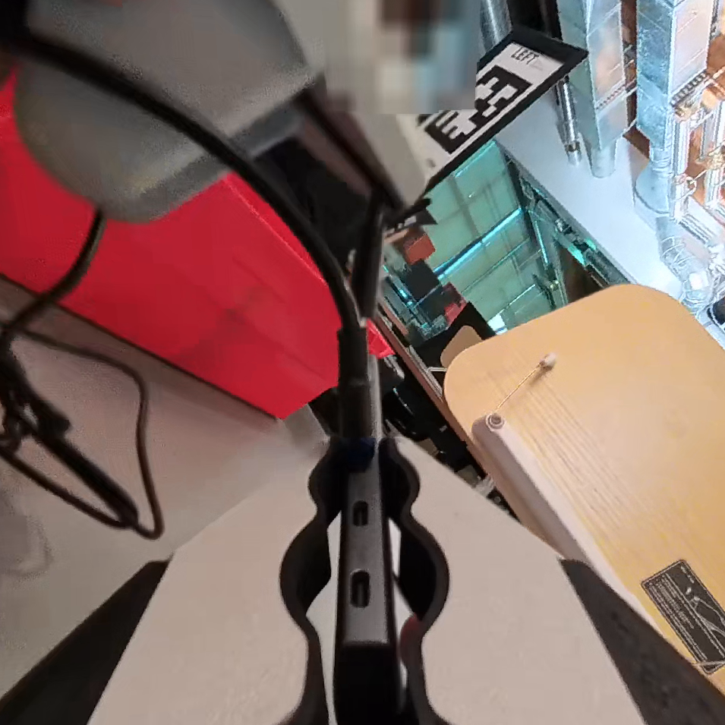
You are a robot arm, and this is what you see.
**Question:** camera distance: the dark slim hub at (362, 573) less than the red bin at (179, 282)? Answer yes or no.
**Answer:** Yes.

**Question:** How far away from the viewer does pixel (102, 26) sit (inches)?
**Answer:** Around 4.3 in.

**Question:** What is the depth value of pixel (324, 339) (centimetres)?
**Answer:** Around 42.7 cm.

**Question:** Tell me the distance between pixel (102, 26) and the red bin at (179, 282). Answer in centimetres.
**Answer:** Around 23.4 cm.

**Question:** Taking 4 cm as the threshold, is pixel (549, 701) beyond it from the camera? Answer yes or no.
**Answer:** Yes.

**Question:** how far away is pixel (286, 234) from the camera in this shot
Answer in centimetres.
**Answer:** Around 52.2 cm.

